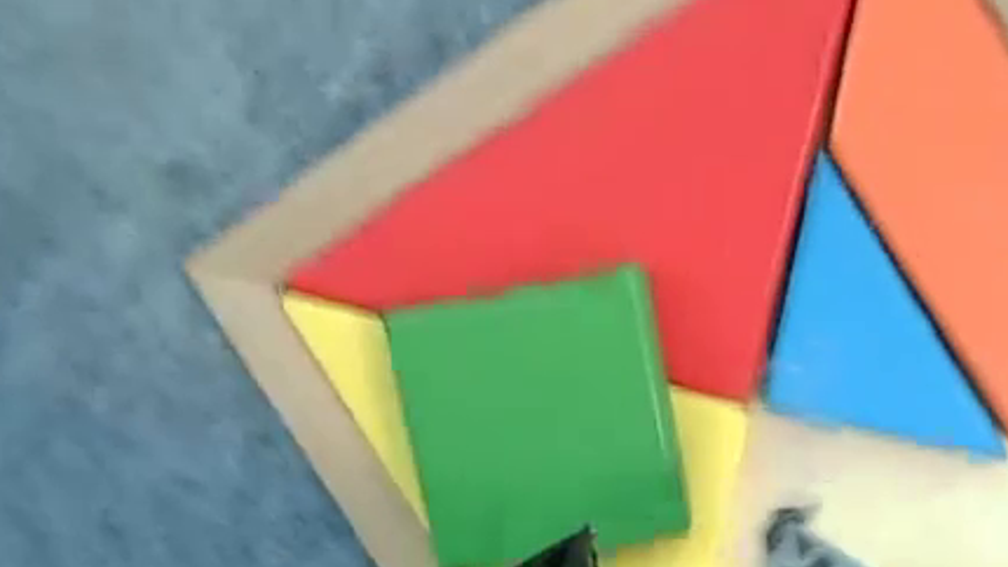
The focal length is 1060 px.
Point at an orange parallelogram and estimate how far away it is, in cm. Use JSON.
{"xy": [957, 195], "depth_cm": 13.5}
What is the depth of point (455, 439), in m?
0.139
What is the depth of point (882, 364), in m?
0.139
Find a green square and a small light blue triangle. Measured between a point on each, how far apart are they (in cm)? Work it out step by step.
Green square: pixel (540, 415), depth ~ 13.7 cm
Small light blue triangle: pixel (868, 350), depth ~ 13.9 cm
Difference in the image plane ~ 4.4 cm
Depth difference = 13.9 - 13.7 = 0.2 cm
Straight-line distance = sqrt(difference in the image plane**2 + depth difference**2) = sqrt(4.4**2 + 0.2**2) = 4.4 cm
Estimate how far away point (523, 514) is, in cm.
14.0
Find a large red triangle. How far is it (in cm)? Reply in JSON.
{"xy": [608, 176], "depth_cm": 13.9}
